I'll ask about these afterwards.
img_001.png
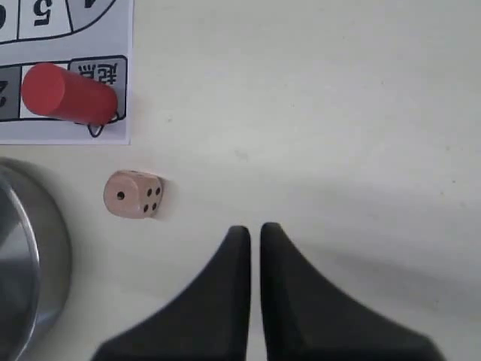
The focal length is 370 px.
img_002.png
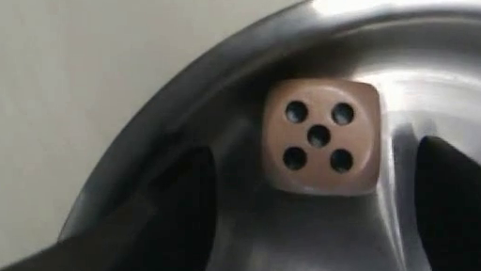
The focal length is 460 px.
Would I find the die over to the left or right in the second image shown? Right
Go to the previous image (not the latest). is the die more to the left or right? Left
